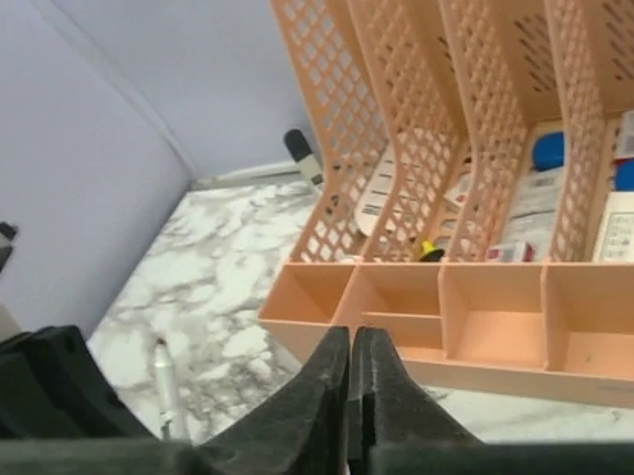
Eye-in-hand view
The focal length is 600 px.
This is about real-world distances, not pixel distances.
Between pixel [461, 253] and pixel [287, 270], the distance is 0.162 m.
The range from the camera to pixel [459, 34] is 0.490 m.
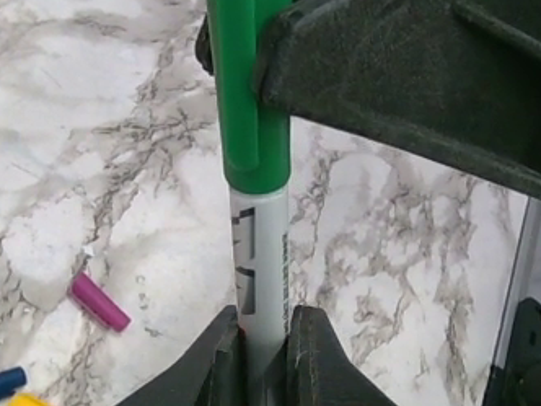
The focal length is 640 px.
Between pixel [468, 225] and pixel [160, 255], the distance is 0.314 m.
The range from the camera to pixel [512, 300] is 0.573 m.
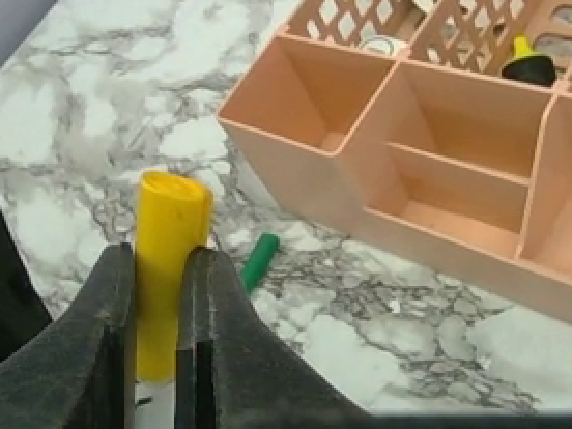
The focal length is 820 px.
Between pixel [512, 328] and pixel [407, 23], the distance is 0.220 m.
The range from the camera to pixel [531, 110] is 0.378 m.
